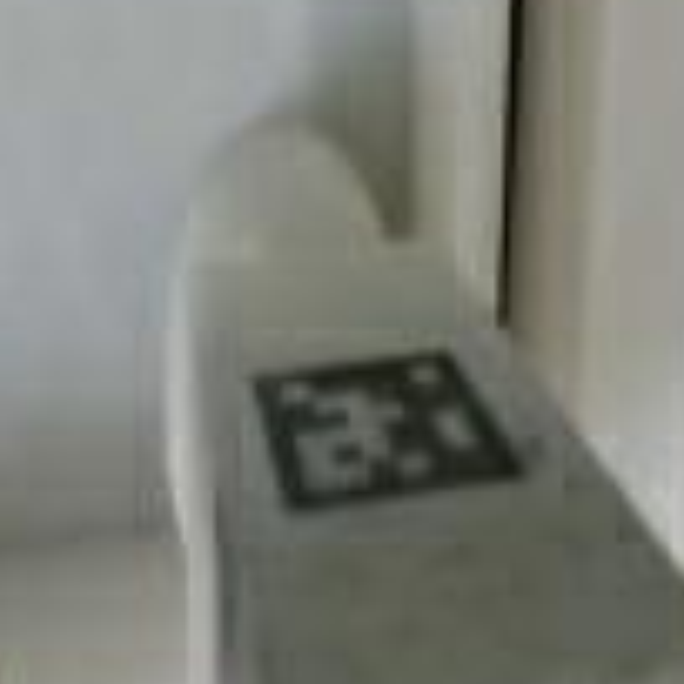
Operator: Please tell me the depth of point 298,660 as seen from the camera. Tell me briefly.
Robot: The estimated depth of point 298,660 from the camera is 74 millimetres.
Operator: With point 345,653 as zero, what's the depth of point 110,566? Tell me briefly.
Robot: The range offset of point 110,566 beyond point 345,653 is 82 millimetres.
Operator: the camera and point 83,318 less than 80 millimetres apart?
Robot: no
